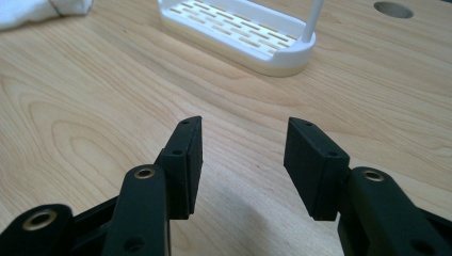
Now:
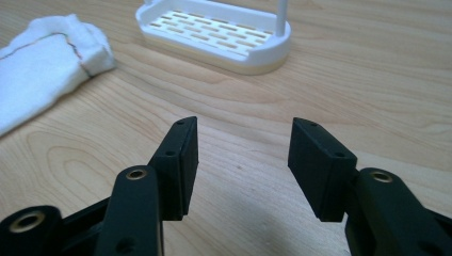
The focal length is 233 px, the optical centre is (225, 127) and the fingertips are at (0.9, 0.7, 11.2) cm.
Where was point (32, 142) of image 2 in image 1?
[35, 113]
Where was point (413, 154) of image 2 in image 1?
[425, 173]
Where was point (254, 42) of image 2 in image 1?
[277, 44]
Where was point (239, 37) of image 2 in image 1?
[261, 37]
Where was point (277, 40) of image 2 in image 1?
[303, 45]
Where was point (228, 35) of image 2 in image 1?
[250, 33]
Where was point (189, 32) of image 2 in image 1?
[210, 23]
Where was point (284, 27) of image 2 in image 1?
[311, 34]
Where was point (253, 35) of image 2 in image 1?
[275, 37]
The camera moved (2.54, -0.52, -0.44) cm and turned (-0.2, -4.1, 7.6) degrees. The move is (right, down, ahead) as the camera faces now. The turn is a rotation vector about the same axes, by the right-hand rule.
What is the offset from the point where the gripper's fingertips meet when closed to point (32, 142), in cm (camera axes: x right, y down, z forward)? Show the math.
Match in image 1: (35, 113)
Lens distortion: small
Without the rotation = (35, 113) rotated by (0.2, 4.1, -7.6) degrees = (61, 136)
Shift in x = 61 - 32 = 29 px
Pixels from centre = 61 - 225 = -164 px
Depth = (focal length * move right - pixels from centre * move ahead) / shift = (233 * 2.54 - (-164) * (-0.44)) / 29 = (591.82 - 72.16) / 29 = 519.66 / 29 = 17.9 cm
Right of the camera ~ -15.0 cm
Down from the camera ~ 1.2 cm
From the fingertips = (right, down, depth) - fingertips = (-15.0, 1.2, 17.9) - (0.9, 0.7, 11.2) = (-15.9, 0.5, 6.7) cm
Between the fingers? no
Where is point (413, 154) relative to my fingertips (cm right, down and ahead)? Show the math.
Match in image 1: (425, 173)
Lens distortion: small
Without the rotation = (425, 173) rotated by (0.2, 4.1, -7.6) degrees = (460, 145)
Shift in x = 460 - 413 = 47 px
Pixels from centre = 460 - 225 = 235 px
Depth = (focal length * move right - pixels from centre * move ahead) / shift = (233 * 2.54 - 235 * (-0.44)) / 47 = (591.82 - (-103.4)) / 47 = 695.22 / 47 = 14.8 cm
Right of the camera ~ 12.1 cm
Down from the camera ~ 1.7 cm
From the fingertips = (right, down, depth) - fingertips = (12.1, 1.7, 14.8) - (0.9, 0.7, 11.2) = (11.2, 1.0, 3.6) cm
Between the fingers? no
